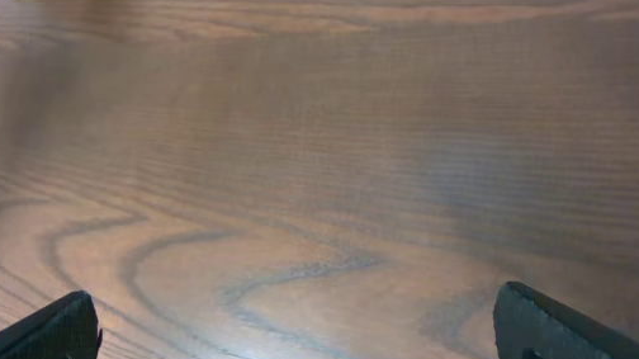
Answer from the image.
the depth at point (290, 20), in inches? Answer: Approximately 14.2 inches.
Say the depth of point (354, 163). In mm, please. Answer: Approximately 295 millimetres.
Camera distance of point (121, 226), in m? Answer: Approximately 0.334 metres.
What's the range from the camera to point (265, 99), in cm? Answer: Approximately 33.8 centimetres.
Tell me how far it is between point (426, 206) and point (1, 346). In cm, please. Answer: Approximately 23.8 centimetres.
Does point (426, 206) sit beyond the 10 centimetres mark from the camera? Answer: Yes.
